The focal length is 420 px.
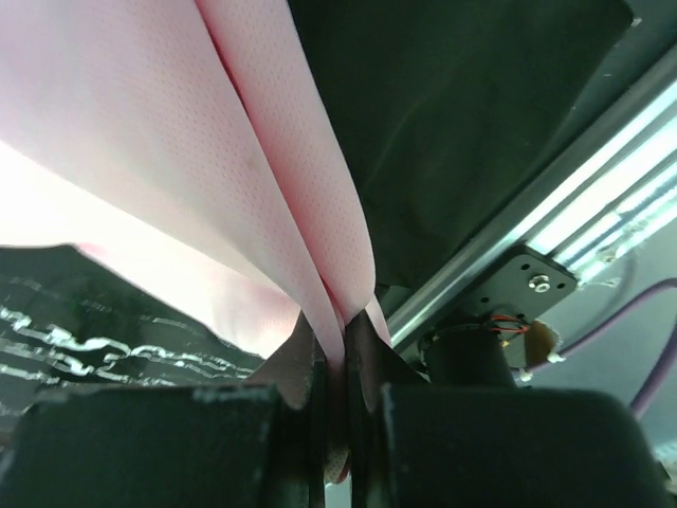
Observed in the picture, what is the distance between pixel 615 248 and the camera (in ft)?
0.96

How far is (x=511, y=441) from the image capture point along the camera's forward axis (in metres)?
0.03

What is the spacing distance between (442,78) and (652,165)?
0.547 ft

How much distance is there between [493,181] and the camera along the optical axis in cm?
21.2

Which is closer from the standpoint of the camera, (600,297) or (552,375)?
(600,297)

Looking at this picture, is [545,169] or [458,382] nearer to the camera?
[545,169]

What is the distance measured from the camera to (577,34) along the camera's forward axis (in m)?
0.18

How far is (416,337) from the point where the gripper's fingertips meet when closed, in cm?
21.2

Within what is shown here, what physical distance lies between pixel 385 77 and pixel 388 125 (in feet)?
0.07

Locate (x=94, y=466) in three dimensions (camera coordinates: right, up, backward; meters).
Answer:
(-0.019, -0.016, -0.031)

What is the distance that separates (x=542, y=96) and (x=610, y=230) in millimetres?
145

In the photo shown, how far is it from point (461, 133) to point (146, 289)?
9.45 inches

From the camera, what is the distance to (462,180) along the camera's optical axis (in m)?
0.21

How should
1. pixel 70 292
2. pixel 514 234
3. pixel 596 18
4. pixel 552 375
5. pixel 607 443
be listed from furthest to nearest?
pixel 552 375 → pixel 70 292 → pixel 514 234 → pixel 596 18 → pixel 607 443

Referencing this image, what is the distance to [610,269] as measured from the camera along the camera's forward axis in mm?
308

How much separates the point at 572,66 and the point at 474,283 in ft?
0.54

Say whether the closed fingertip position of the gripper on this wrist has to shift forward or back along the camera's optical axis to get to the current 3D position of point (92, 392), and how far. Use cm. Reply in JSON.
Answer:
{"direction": "back", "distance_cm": 11.5}

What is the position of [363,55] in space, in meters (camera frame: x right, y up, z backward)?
(0.009, 0.085, -0.172)

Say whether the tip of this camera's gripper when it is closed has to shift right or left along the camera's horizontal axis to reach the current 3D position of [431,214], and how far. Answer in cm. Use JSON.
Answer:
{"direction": "right", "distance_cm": 5.0}

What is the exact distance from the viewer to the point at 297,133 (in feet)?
0.36

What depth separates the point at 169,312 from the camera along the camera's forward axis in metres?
0.32

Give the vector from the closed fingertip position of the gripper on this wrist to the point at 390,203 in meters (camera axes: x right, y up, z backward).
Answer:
(0.028, 0.049, -0.073)

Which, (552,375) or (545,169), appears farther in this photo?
(552,375)

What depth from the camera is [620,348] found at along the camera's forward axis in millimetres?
382

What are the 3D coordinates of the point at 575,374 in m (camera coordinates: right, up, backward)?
(0.234, -0.116, -0.413)

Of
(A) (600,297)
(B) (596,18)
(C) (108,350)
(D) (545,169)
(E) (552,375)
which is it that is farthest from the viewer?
(E) (552,375)

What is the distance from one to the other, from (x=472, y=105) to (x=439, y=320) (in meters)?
0.19
